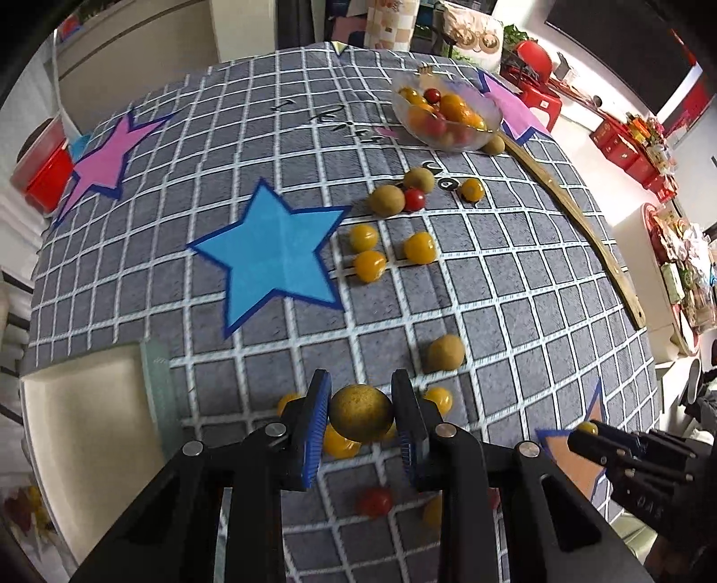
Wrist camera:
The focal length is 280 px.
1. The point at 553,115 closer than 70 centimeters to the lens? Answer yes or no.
no
